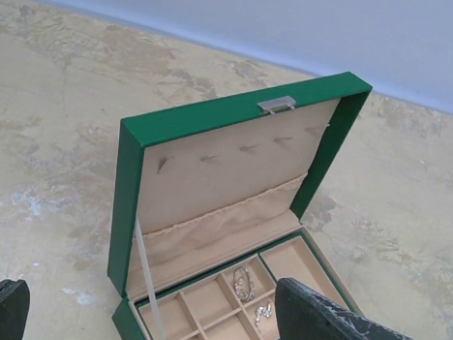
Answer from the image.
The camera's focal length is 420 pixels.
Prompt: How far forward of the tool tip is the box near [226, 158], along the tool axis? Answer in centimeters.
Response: 18.4 centimeters along the approach axis.

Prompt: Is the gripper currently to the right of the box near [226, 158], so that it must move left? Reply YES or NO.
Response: NO

